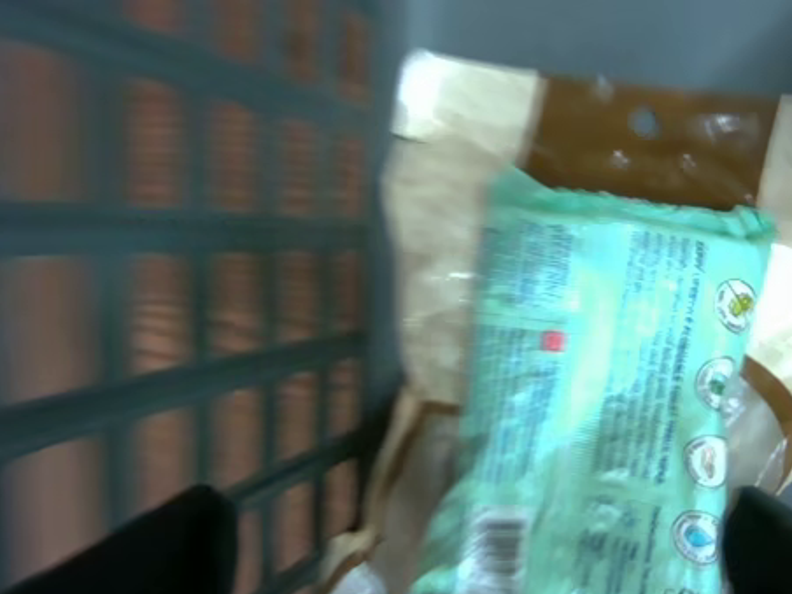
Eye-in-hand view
the dark plastic grid basket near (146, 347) position wrt fingertips (meters; positive means right and up and forward):
[-0.07, +0.01, +0.04]
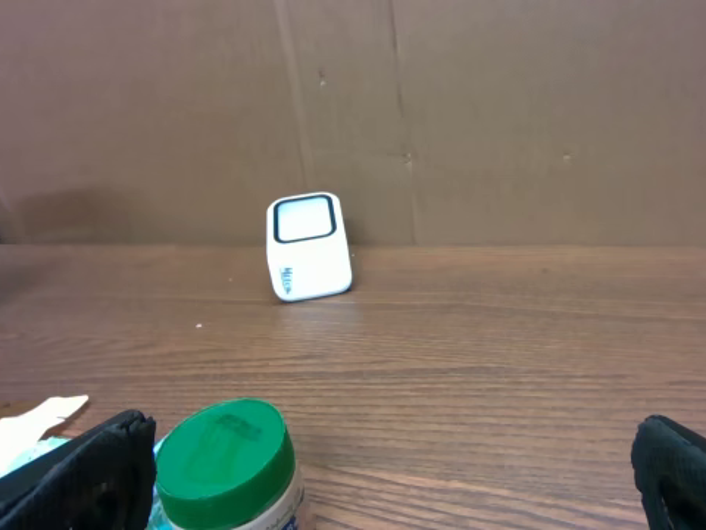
the green lid position wrt fingertips (meters; positive means right and up and forward):
[-0.09, -0.11, +0.10]
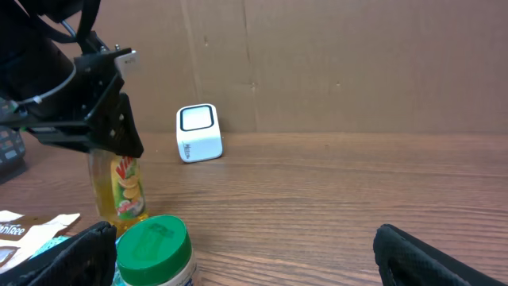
the green lid position wrt fingertips (meters; positive means right and up and forward):
[-0.09, -0.11, +0.10]
